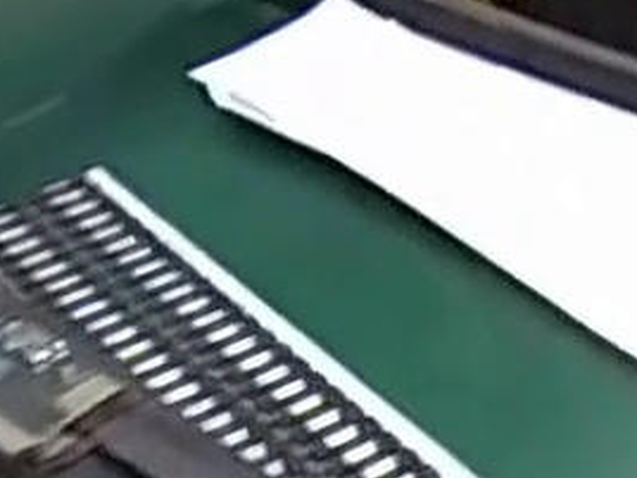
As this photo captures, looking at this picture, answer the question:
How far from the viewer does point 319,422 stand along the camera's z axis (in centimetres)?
39.9

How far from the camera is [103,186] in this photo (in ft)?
1.577

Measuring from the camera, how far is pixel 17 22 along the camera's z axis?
94.7cm

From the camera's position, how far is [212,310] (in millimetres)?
433

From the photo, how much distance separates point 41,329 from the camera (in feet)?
0.901

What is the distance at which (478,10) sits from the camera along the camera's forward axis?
21.27 inches

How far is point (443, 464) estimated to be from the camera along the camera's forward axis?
385mm

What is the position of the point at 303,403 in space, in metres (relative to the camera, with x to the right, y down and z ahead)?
(-0.003, 0.039, 0.405)

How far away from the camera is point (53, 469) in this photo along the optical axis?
25.1cm

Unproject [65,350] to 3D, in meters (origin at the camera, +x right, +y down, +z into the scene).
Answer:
(-0.039, 0.017, 0.271)

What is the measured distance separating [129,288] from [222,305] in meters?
0.025

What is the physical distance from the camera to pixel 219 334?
16.73 inches

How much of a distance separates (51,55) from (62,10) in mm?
27

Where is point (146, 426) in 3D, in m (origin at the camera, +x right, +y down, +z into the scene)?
(-0.026, 0.028, 0.260)
